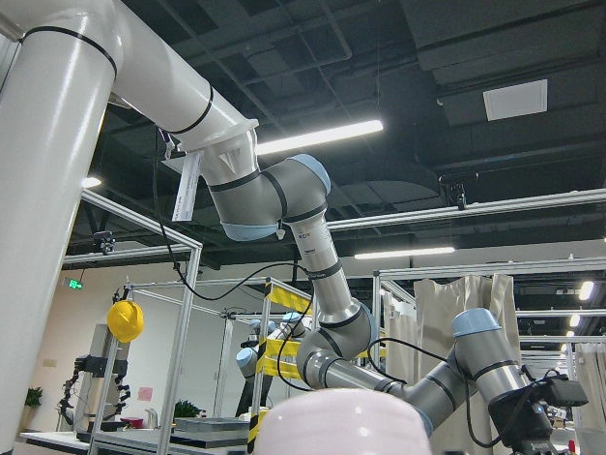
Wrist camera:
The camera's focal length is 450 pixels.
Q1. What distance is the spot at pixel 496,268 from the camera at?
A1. roughly 193.5 centimetres

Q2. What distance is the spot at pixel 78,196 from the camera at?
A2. roughly 58.1 centimetres

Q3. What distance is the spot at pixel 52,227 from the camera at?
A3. roughly 53.9 centimetres

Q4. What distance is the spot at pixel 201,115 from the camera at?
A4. roughly 80.4 centimetres

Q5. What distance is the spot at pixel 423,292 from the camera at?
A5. roughly 209.0 centimetres

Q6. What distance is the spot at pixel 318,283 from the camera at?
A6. roughly 106.0 centimetres

